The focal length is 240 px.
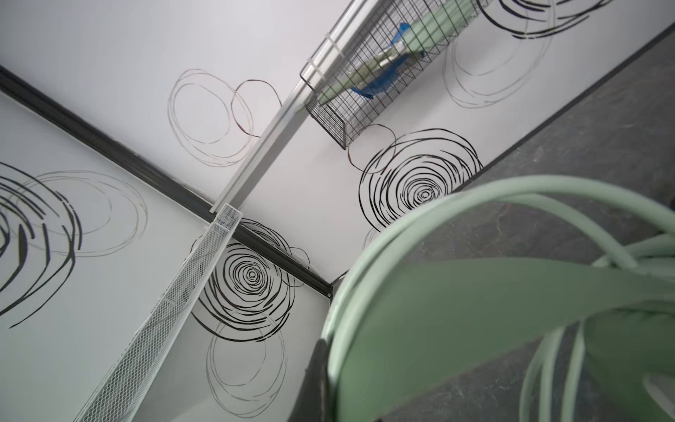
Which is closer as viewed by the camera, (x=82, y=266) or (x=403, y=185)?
(x=82, y=266)

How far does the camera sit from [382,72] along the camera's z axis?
378 mm

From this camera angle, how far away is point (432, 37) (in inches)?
11.93

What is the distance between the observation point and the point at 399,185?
632 millimetres

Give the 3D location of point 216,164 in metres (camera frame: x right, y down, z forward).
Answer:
(-0.310, -0.122, 0.614)

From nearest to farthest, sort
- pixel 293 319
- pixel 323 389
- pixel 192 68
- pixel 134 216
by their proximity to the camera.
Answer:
pixel 323 389 < pixel 192 68 < pixel 134 216 < pixel 293 319

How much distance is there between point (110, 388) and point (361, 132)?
59.1 cm

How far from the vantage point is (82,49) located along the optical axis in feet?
1.57

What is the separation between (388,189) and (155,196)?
602 mm

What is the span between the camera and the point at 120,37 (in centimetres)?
46.5

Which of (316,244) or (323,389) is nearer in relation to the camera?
(323,389)

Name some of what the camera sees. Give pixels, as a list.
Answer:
- band [475, 310]

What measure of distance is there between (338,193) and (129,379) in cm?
51.8

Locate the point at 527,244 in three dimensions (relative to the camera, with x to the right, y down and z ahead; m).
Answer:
(0.318, 0.046, 0.388)

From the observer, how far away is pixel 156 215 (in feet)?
1.87

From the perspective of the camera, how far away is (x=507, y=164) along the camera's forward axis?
1.661ft

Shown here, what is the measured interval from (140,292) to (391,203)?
60.0cm

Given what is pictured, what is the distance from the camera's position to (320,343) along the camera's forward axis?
88 mm
